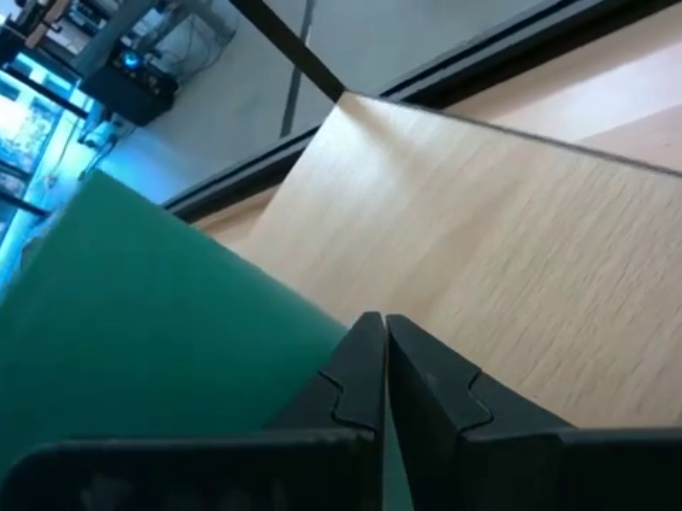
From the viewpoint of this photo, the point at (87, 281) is 0.080 m away.
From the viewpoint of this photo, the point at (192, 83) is 3.219 m away.
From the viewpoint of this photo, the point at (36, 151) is 4.003 m away.
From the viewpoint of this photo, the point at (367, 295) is 0.181 m away.
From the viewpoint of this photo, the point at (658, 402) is 0.109 m away.
